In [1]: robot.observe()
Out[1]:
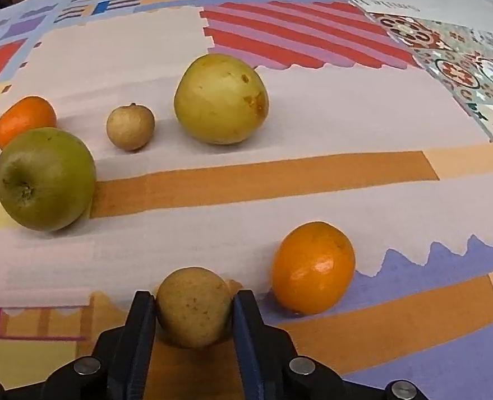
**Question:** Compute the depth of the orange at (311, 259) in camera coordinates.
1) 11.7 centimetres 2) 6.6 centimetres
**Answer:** 1)

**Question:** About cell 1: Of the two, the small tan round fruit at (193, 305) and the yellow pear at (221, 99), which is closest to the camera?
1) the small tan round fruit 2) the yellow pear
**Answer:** 1)

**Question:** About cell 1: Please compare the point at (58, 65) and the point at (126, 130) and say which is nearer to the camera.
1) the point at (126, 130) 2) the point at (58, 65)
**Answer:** 1)

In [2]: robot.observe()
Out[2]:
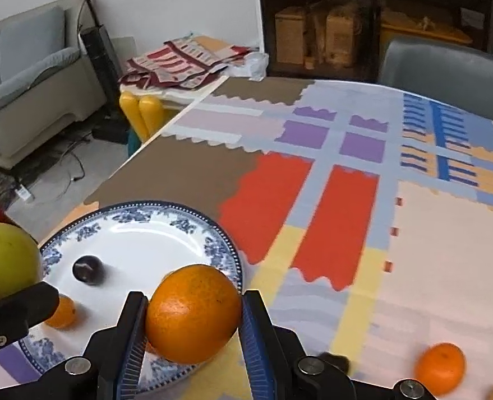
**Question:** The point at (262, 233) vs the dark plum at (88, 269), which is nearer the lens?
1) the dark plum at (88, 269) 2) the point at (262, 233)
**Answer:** 1)

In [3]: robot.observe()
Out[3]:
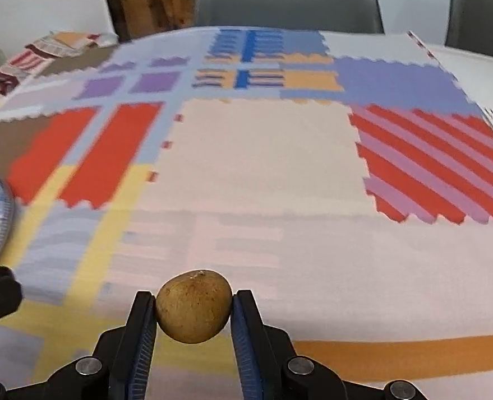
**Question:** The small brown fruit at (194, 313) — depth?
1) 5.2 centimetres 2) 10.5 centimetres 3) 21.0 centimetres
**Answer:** 2)

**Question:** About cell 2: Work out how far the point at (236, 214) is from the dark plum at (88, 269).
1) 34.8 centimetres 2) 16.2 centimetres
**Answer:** 2)

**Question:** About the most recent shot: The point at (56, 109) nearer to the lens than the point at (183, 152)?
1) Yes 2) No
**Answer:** 2)

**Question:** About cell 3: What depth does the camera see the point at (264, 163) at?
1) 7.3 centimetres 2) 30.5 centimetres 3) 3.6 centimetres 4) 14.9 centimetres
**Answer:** 2)

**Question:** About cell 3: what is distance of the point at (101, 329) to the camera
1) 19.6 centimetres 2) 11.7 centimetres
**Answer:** 1)

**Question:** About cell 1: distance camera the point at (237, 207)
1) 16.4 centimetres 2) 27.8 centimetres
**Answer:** 1)

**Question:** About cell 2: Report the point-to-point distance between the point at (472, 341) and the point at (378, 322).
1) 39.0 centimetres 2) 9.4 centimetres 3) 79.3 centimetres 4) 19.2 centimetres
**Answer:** 2)

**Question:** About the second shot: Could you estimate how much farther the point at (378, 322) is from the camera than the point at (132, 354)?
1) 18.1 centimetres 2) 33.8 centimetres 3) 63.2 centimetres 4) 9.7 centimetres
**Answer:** 1)

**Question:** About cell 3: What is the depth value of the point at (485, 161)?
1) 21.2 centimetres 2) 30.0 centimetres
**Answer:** 2)

